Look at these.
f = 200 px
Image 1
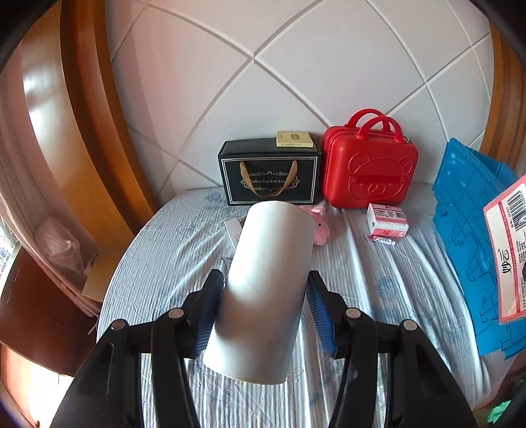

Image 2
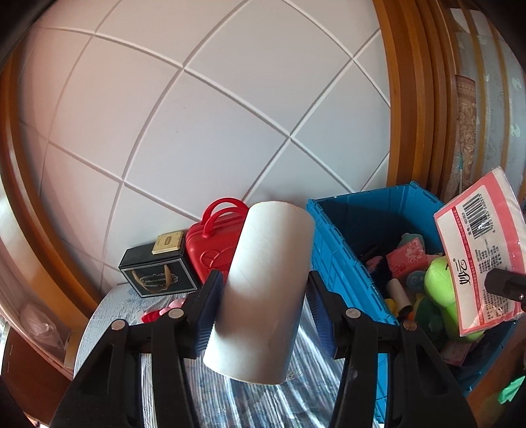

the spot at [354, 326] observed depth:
6.6 centimeters
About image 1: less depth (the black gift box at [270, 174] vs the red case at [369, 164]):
the red case
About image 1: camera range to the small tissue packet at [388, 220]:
48.1 centimeters
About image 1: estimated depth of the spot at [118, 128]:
44.7 centimeters
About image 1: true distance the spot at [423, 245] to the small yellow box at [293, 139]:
50.1 centimeters
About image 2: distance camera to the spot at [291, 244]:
10.5 centimeters
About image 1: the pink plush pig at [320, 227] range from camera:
48.4 centimeters
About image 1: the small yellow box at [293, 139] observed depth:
52.9 centimeters
